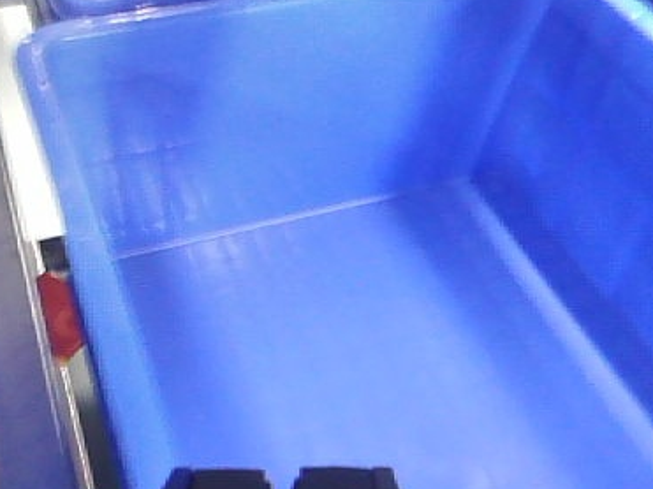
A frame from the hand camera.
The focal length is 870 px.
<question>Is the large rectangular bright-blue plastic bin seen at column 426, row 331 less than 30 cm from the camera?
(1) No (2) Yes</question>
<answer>1</answer>
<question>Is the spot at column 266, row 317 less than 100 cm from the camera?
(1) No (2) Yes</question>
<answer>2</answer>
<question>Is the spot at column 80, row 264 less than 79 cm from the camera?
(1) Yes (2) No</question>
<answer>1</answer>
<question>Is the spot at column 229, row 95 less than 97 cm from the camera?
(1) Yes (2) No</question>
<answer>1</answer>
